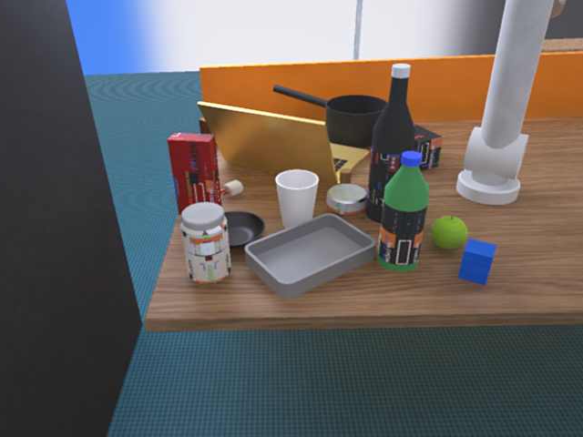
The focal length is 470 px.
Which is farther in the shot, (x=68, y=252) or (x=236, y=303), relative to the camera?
(x=68, y=252)

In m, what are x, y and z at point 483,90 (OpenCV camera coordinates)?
(0.587, -0.393, 1.474)

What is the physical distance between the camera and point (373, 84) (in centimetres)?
144.7

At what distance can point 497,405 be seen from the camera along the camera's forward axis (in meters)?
1.547

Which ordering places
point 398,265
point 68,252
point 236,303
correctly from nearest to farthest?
point 236,303
point 398,265
point 68,252

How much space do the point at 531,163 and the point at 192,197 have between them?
0.827 metres

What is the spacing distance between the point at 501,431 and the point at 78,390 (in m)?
1.255

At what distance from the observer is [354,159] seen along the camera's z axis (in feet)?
3.885

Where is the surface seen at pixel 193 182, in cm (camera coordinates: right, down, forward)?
(-19.9, -7.3, 93.5)

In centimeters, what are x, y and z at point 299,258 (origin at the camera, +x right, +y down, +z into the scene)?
(1.3, 7.2, 84.7)

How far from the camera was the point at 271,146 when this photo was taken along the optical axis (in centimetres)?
105.7

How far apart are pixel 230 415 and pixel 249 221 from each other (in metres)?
0.853

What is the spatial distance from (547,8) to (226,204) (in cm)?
68.5

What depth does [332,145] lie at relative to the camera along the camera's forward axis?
4.151 ft

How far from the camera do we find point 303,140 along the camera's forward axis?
0.989m

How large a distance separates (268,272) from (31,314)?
0.603 m

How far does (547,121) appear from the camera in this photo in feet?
4.672

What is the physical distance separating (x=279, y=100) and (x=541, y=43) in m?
0.780

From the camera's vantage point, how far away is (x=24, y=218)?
3.230ft

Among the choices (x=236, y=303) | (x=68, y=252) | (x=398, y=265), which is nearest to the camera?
(x=236, y=303)

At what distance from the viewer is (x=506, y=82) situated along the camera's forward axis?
88.2 cm

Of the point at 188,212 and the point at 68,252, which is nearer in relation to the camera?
the point at 188,212
